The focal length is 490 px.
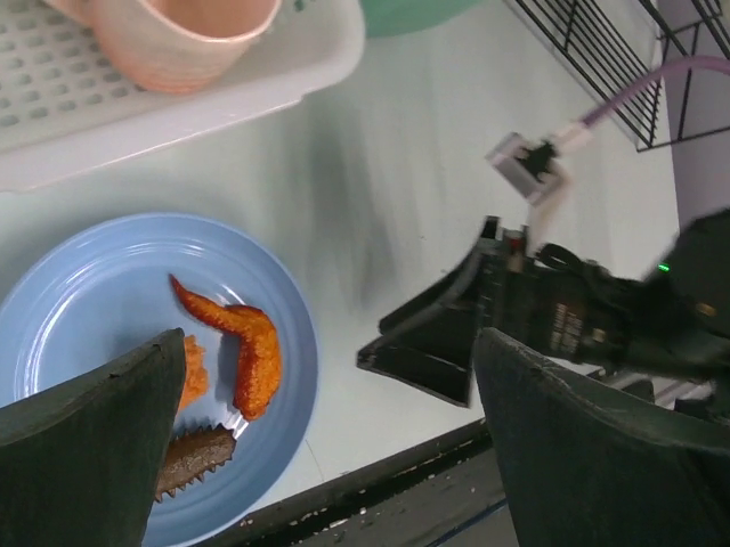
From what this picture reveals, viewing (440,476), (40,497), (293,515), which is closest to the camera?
(40,497)

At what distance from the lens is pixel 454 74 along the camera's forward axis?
1.568ft

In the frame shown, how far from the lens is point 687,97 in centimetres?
68.0

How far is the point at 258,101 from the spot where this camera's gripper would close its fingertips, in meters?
0.139

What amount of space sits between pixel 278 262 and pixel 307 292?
0.163 feet

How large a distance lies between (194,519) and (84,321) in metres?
0.135

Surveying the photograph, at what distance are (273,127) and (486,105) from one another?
0.814 feet

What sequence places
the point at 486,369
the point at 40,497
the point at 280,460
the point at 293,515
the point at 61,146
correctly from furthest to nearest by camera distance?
the point at 293,515 > the point at 280,460 > the point at 61,146 > the point at 486,369 > the point at 40,497

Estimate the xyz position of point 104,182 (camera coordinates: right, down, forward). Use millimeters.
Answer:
(-158, -55, 286)

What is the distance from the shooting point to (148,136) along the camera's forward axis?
0.204 m

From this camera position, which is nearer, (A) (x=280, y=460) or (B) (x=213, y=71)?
(B) (x=213, y=71)

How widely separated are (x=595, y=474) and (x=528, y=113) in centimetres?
52.9

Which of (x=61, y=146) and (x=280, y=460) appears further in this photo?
(x=280, y=460)

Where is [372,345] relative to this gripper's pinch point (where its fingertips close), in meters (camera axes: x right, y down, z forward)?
(0.015, 0.029, 0.177)

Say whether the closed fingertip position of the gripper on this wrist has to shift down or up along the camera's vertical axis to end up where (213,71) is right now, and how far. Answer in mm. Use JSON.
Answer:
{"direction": "up", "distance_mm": 131}

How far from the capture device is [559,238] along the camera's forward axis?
22.49 inches

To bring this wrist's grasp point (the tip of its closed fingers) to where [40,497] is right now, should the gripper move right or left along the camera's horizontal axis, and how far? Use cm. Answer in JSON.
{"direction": "left", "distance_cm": 3.9}

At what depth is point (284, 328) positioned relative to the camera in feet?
1.129

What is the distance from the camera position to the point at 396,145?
1.409 ft

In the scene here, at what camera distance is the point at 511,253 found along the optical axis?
0.916 ft

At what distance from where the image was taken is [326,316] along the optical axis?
379 millimetres

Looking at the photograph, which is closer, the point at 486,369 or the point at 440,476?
the point at 486,369

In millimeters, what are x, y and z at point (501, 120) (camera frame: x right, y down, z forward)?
(140, -159, 518)

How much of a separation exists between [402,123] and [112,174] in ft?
0.810

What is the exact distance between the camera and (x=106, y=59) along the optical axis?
287 mm

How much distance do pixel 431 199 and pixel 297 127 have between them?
146 millimetres

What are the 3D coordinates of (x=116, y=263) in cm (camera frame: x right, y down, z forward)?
(-14.6, -0.6, 28.0)
